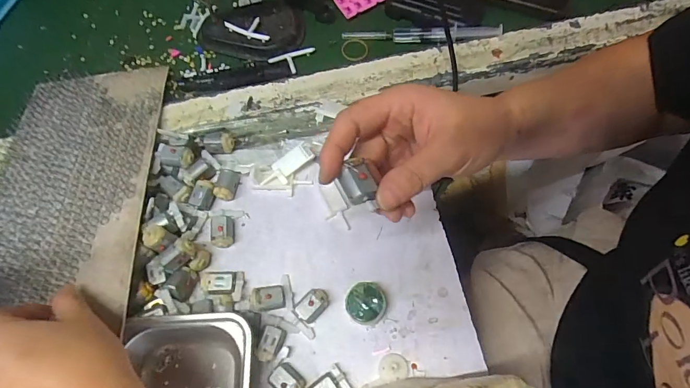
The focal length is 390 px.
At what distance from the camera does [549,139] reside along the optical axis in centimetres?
30.5

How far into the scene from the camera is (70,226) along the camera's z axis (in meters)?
0.336

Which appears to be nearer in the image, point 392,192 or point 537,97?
point 392,192

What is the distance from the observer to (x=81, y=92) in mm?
423

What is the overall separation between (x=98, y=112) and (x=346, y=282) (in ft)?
1.001

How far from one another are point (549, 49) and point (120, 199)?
454 millimetres

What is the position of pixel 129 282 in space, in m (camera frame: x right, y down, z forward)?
(-0.170, 0.070, 0.308)

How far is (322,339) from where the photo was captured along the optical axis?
1.096 feet

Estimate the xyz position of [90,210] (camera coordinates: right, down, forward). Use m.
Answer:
(-0.222, 0.015, 0.343)

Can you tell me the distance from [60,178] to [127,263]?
12.0cm

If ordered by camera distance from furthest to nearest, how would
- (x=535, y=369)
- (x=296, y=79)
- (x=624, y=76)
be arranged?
(x=296, y=79) > (x=535, y=369) > (x=624, y=76)

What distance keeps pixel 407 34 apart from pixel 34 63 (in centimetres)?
43.3

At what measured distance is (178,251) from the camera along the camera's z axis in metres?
0.332

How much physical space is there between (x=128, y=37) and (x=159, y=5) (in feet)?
0.181

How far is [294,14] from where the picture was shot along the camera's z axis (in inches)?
18.15

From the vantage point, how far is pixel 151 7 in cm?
48.2

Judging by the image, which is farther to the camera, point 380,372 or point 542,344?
point 542,344

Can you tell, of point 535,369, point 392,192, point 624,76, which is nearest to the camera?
point 392,192

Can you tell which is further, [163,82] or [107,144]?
[163,82]

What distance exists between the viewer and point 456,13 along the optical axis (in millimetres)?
441

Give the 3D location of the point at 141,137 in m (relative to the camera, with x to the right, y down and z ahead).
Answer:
(-0.198, -0.055, 0.382)

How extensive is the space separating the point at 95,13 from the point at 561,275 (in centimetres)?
61.5

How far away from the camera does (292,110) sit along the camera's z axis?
0.409m
